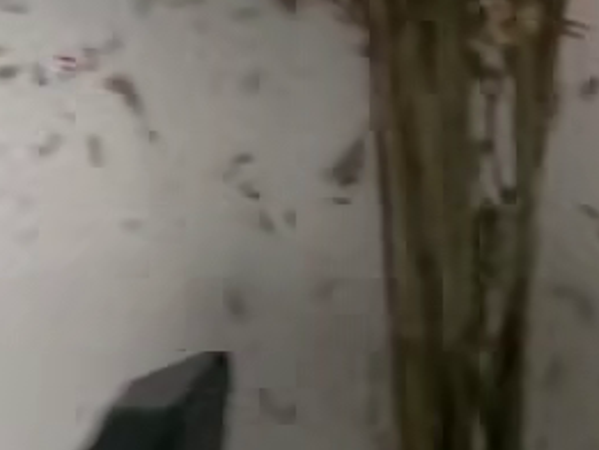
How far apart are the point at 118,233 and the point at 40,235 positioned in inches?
0.41

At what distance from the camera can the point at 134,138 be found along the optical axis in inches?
4.99

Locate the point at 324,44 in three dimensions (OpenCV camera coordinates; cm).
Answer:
(0.4, -2.5, 12.9)

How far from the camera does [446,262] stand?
10.8 centimetres

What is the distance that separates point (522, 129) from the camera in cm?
11.4

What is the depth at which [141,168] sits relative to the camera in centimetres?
12.6

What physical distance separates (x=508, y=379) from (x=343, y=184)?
0.114 feet

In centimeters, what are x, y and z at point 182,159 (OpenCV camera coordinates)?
(-1.6, -0.9, 12.6)

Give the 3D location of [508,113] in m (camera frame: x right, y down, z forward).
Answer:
(0.026, -0.014, 0.113)

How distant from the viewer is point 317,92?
0.419 ft

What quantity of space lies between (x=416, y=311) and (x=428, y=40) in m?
0.032

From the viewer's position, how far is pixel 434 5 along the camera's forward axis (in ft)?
0.349

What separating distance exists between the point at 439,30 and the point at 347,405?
4.7 centimetres

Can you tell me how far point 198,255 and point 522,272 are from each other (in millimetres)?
43

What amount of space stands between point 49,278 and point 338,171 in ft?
0.136

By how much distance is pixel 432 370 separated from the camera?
0.109m

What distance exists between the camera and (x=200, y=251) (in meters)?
0.123

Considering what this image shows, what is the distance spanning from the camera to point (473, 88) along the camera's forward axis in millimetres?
109
